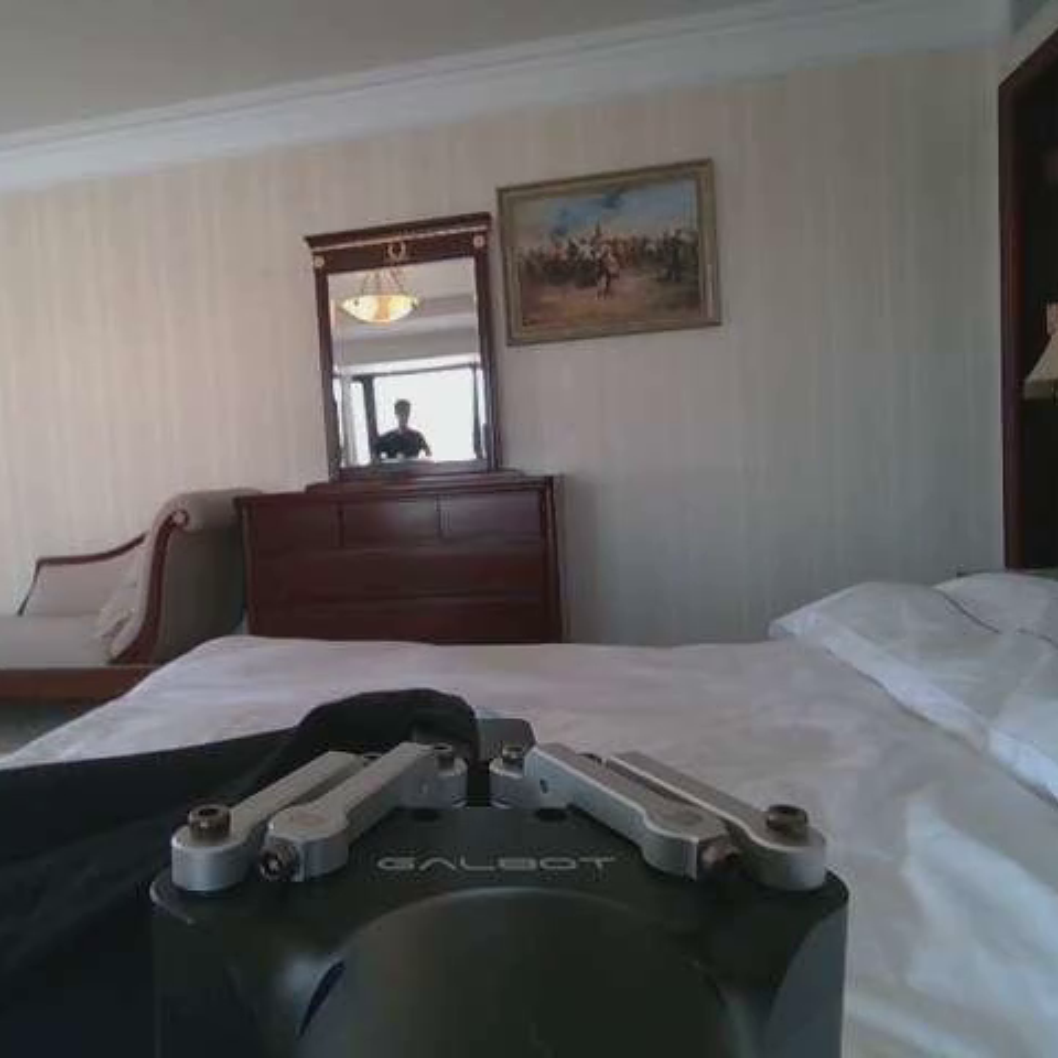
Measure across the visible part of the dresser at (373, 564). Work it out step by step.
Physical span ≈ 113.2 cm
Opposite edges: (247, 571), (557, 555)
Span in pixels = sqrt((557 - 247)^2 + (571 - 555)^2) = 310 px
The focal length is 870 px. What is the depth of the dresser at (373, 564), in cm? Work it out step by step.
Distance = focal length * physical span / span in pixels = 870 * 113.2 / 310 = 317.7 cm
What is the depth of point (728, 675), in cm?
118.8
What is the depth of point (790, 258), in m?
3.17
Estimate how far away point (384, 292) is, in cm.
344.2
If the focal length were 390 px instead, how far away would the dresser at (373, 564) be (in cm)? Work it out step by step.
Distance = focal length * physical span / span in pixels = 390 * 113.2 / 310 = 142.4 cm
